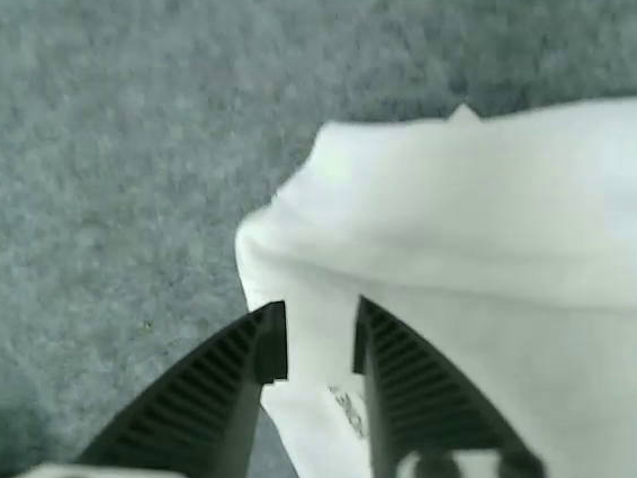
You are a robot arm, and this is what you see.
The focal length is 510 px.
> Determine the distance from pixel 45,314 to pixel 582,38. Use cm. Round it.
20 cm.
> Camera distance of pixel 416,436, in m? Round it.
0.08 m.
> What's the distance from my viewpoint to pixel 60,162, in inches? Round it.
7 in.
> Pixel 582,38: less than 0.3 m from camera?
Yes.
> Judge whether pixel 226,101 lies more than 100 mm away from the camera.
Yes.
